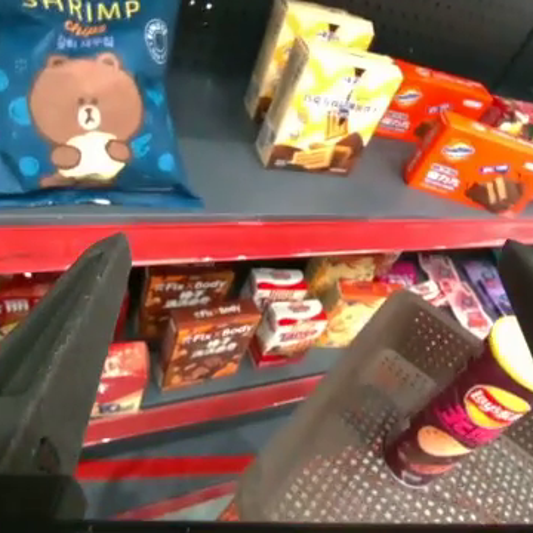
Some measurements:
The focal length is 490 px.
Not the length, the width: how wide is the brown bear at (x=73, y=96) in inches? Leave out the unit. 3.0
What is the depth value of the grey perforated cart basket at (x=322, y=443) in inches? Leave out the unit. 18.6
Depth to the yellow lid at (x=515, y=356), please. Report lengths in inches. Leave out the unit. 14.1
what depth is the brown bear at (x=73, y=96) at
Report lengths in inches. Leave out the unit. 13.9
